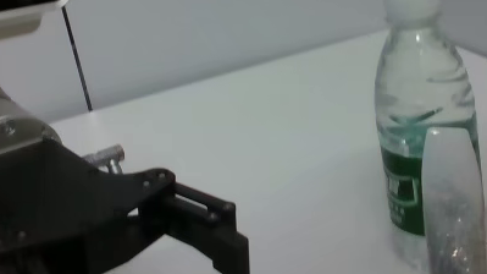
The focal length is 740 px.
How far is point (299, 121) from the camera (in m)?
0.714
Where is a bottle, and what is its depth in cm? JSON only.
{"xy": [422, 85], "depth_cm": 42.2}
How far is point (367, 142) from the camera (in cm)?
65.0
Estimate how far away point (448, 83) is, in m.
0.423
